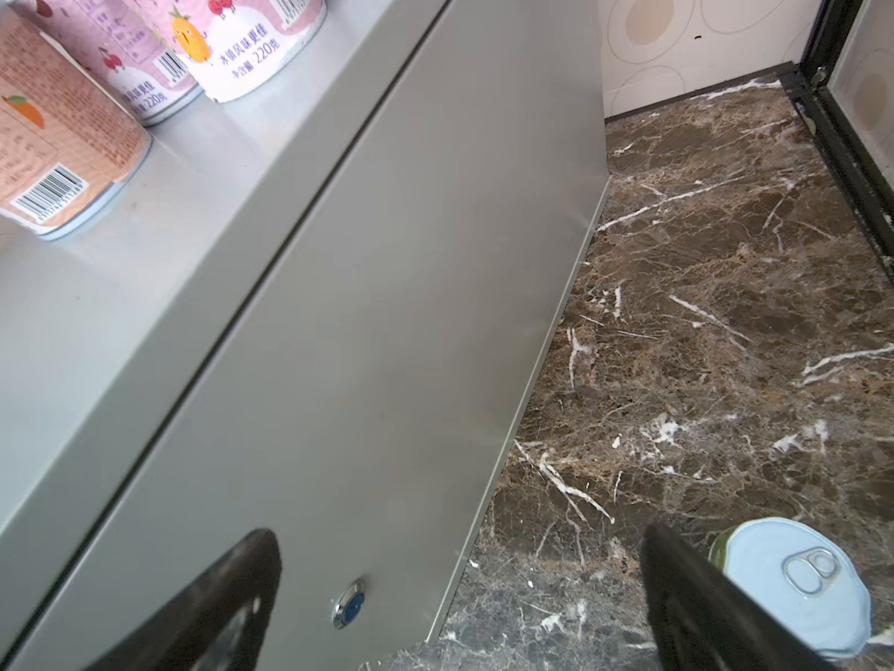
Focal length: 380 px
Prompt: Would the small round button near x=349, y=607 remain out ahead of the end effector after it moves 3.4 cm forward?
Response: Yep

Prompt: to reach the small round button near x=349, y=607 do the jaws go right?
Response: Nope

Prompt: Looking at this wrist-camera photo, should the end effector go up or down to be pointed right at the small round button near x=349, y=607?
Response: down

